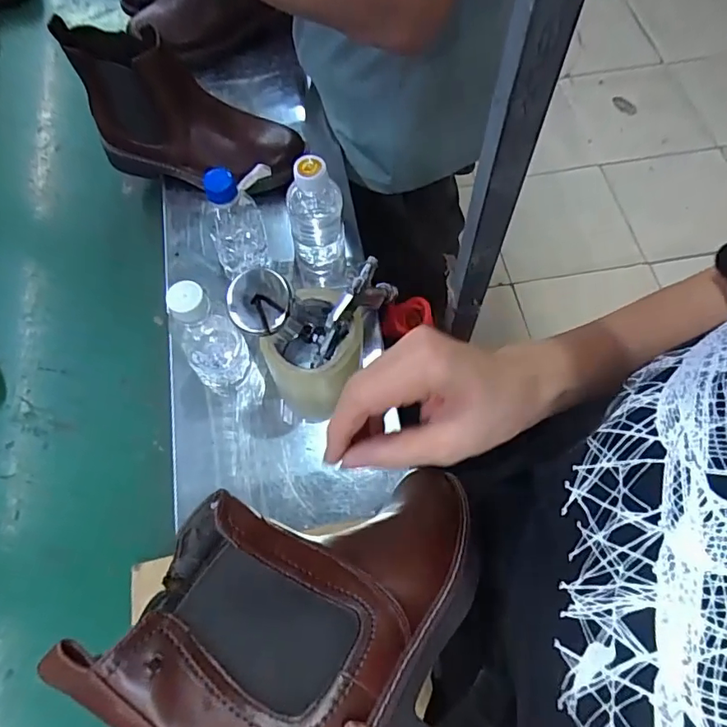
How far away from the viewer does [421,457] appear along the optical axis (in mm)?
298

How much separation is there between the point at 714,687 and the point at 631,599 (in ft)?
0.135

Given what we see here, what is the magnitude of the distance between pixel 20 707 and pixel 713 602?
55.7 cm

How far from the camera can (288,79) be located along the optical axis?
2.536ft

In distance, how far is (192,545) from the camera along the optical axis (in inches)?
13.30

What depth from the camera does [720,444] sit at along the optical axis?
20.3 centimetres

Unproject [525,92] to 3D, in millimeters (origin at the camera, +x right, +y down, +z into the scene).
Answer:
(105, -176, 342)

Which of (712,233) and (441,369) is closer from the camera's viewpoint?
(441,369)

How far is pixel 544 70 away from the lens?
326 millimetres

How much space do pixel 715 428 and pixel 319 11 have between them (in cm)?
44.4

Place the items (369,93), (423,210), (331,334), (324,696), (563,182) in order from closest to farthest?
(324,696) < (331,334) < (369,93) < (423,210) < (563,182)

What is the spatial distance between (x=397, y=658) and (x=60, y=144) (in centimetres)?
79.9

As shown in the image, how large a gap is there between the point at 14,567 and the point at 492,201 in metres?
0.567

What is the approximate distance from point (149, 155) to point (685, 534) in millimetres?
668

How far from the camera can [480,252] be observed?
498mm

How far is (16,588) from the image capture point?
1.665ft

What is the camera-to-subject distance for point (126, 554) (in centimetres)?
51.3

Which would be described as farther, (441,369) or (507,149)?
(507,149)

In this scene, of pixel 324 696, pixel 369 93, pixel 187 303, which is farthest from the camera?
pixel 369 93

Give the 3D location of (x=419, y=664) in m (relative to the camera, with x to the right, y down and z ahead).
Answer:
(0.032, 0.172, 0.302)

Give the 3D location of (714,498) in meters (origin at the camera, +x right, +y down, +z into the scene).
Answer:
(0.131, 0.051, 0.197)

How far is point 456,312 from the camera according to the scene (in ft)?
1.918

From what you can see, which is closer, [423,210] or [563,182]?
[423,210]
